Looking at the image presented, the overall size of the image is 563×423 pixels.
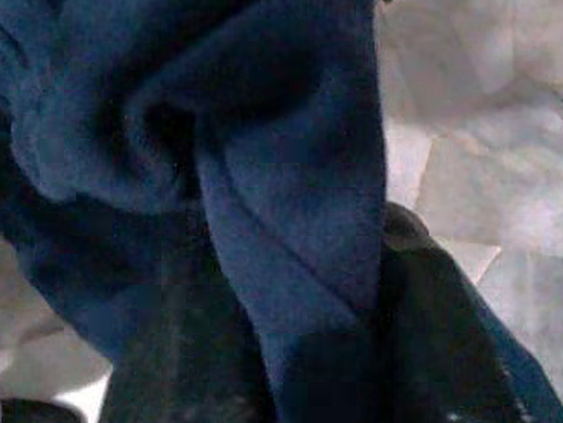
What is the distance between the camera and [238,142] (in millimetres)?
62

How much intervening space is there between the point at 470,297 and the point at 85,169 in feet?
0.146

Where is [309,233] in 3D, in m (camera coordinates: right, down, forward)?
(0.003, 0.002, 0.061)

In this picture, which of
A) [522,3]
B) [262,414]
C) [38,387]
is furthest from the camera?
[522,3]

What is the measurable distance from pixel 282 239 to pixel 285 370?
0.013 m

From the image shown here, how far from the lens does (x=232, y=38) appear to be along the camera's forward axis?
0.193 ft

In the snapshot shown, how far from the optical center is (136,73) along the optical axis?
0.062 m

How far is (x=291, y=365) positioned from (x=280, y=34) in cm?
3.2

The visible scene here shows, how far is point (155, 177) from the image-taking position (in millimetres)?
70

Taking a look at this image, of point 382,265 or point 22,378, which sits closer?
point 382,265

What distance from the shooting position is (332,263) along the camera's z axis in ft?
0.201

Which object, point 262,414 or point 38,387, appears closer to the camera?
point 262,414

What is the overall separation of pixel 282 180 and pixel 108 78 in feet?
0.069

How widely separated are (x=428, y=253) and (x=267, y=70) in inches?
1.09

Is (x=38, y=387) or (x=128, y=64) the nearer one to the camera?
(x=128, y=64)

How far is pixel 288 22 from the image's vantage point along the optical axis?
0.194ft

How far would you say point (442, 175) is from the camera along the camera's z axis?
0.946 metres

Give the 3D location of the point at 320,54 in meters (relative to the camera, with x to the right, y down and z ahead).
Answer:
(0.004, -0.015, 0.061)

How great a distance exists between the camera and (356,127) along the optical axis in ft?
0.204

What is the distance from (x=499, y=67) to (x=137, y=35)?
1055 mm

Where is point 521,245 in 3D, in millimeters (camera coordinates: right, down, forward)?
(356, 51, 933)

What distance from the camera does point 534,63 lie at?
3.403 ft

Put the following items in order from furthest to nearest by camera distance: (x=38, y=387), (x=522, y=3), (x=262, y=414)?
(x=522, y=3), (x=38, y=387), (x=262, y=414)
